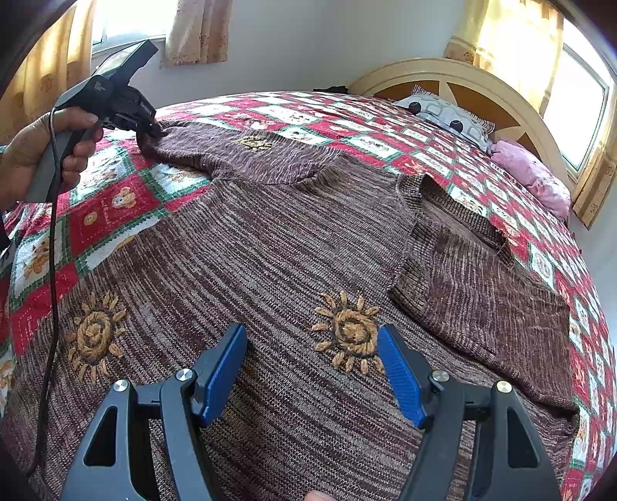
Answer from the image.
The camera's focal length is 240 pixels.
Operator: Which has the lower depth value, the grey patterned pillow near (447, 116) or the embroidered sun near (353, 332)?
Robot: The embroidered sun
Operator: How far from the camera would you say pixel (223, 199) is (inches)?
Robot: ~7.3 inches
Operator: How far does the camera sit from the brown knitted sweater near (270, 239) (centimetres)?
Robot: ~16.9 centimetres
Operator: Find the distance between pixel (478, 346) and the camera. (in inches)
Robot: ~5.2 inches
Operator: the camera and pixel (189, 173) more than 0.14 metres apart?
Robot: Yes
